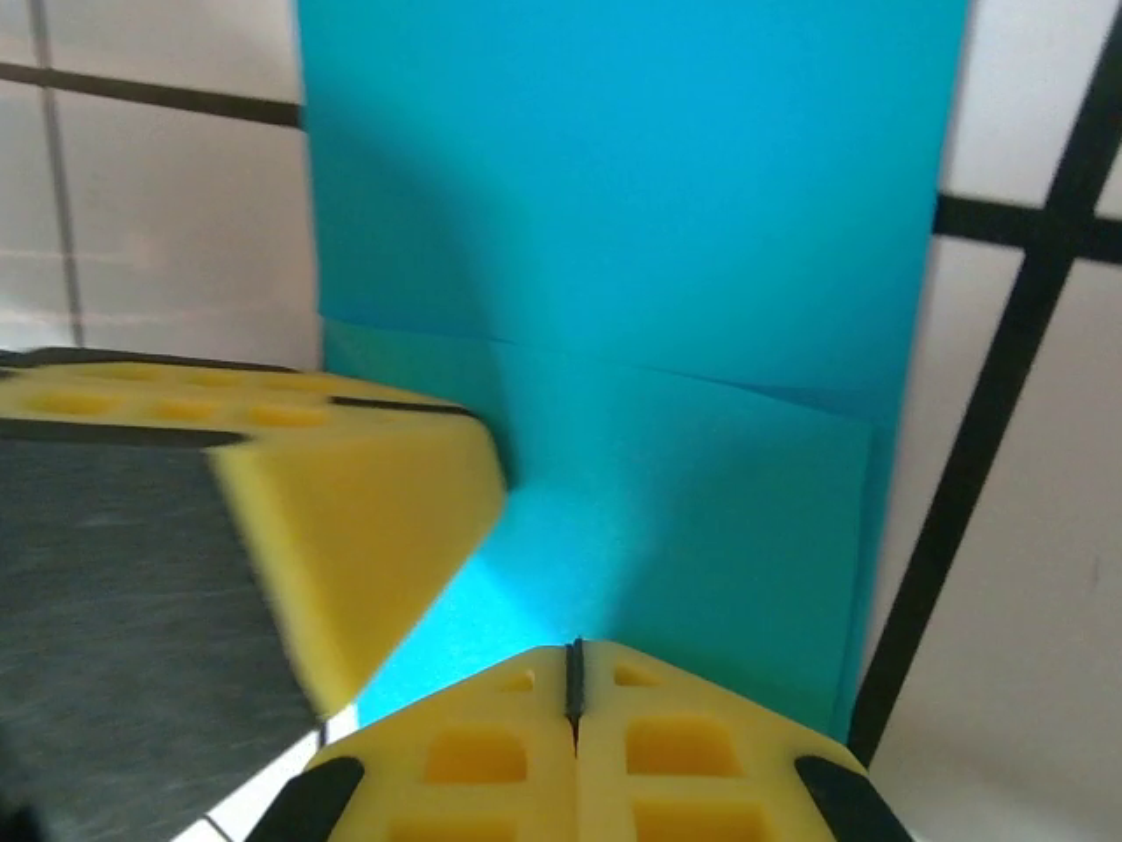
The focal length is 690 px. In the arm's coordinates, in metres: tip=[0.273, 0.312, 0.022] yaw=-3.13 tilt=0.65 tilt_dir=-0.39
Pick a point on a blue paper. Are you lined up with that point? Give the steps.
Blue paper: at (679, 525)
Where the gripper would land if it went straight down: (618, 647)
Gap right in the image ≈ 0.009 m
Gap up in the image ≈ 0.021 m
Image right, in the arm's axes = (cos(yaw), sin(yaw)) = (cos(-3.13), sin(-3.13)) = (-1.000, -0.012)
Image up, in the arm's axes = (-sin(yaw), cos(yaw)) = (0.012, -1.000)
Move = gap right × image right + gap up × image up = 0.009 × (-1.000, -0.012) + 0.021 × (0.012, -1.000) = (-0.009, -0.021) m
Goal = tip + move = (0.273, 0.312) + (-0.009, -0.021) = (0.264, 0.291) m
Length of the move = √((-0.009)² + (-0.021)²) = 0.023 m
Lined up (within 0.02 m)? 0.023 ≥ 0.02, so no
